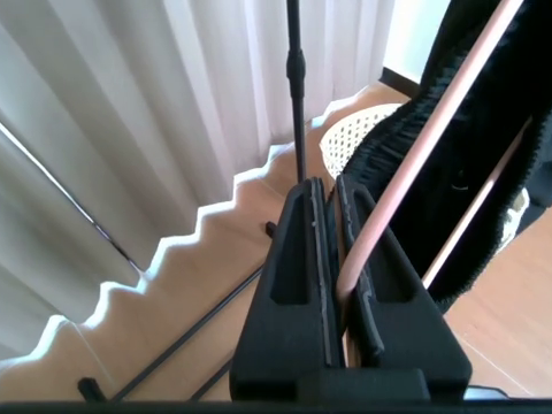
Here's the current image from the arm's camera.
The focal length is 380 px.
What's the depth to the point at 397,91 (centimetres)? Approximately 183.6 centimetres
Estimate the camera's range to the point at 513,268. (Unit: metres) Approximately 1.264 metres
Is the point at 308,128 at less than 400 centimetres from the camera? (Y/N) Y
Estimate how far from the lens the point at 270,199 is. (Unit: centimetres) Approximately 153.0 centimetres
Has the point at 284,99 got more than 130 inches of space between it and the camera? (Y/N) N
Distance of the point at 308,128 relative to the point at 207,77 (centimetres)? Approximately 66.7 centimetres
